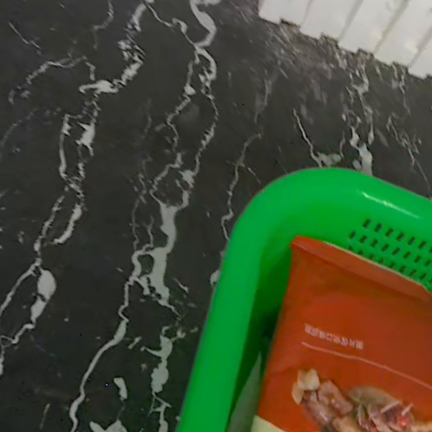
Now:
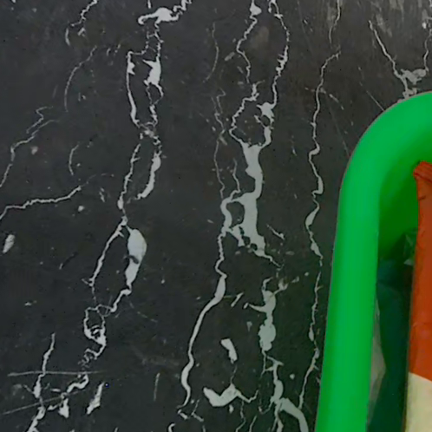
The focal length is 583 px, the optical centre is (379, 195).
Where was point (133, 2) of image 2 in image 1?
[77, 73]
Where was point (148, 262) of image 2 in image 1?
[55, 301]
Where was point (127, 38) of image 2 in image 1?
[66, 103]
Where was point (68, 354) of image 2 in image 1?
out of view
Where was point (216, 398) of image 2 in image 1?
out of view
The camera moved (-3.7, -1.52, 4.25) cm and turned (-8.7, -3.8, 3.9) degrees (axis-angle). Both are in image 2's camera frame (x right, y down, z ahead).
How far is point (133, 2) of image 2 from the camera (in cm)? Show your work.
In image 1: (77, 73)
Lens distortion: small, but non-square pixels can throw off triangulation
Depth ≈ 34.3 cm
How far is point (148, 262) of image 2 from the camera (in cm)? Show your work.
In image 1: (55, 301)
Lens distortion: small, but non-square pixels can throw off triangulation
Depth ≈ 28.8 cm
